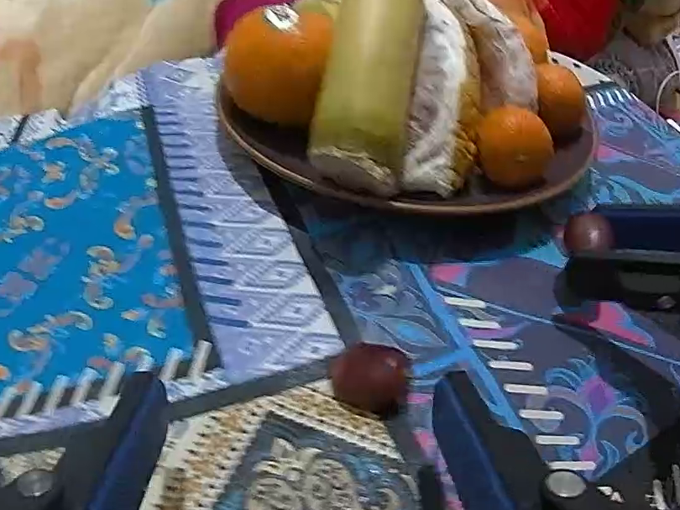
<question>Which is the smaller object in reality, the long green fruit @ <358, 130> or the small dark red fruit @ <368, 376>?</question>
<answer>The small dark red fruit</answer>
<question>Where is the long green fruit @ <358, 130> vertically in the frame compared to the small dark red fruit @ <368, 376>, up or down?</question>
<answer>Up</answer>
<question>With the small dark red fruit @ <368, 376> as the fixed target, is the brown plate @ <279, 149> moved down or up in the image?</question>
<answer>Down</answer>
<question>The small dark red fruit @ <368, 376> is staying where it is; to get the brown plate @ <279, 149> there, must it go farther from the camera or closer to it?</question>
<answer>Closer</answer>
